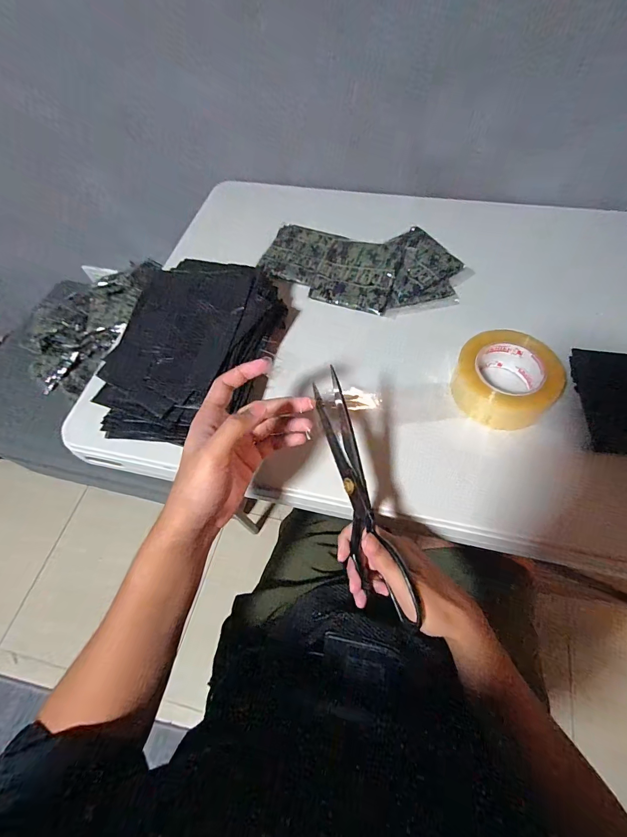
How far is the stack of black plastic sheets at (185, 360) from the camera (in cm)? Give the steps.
Opposite edges: (262, 271), (106, 437)
Real span ~ 30.4 cm
Apparent span = sqrt((262 - 106)**2 + (437 - 271)**2) = 228 px
Focal length ~ 370 px
Distance = focal length * real span / apparent span = 370 * 30.4 / 228 = 49.3 cm
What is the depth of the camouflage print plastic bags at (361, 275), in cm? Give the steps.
Opposite edges: (257, 266), (464, 269)
Real span ~ 33.2 cm
Apparent span = sqrt((464 - 257)**2 + (269 - 266)**2) = 207 px
Distance = focal length * real span / apparent span = 370 * 33.2 / 207 = 59.3 cm
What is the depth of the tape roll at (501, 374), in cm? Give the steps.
Opposite edges: (451, 380), (566, 380)
Real span ~ 14.5 cm
Apparent span = 566 - 451 = 115 px
Distance = focal length * real span / apparent span = 370 * 14.5 / 115 = 46.7 cm
